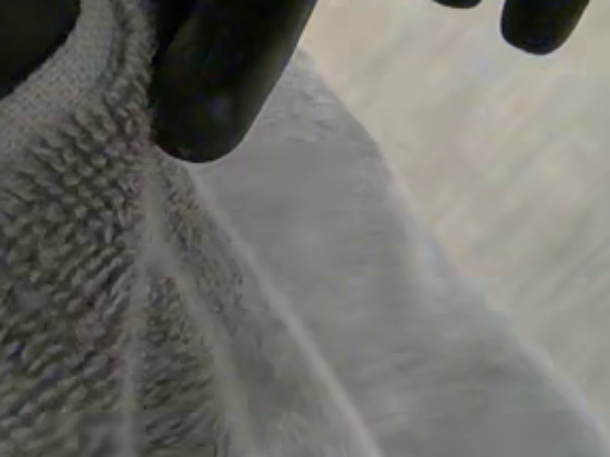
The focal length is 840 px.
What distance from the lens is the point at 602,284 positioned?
0.61m

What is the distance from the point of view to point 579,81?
0.67m

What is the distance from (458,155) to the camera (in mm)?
703

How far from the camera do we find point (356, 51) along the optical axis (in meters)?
0.79

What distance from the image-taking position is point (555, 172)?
2.149 feet

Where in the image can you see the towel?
(132, 436)
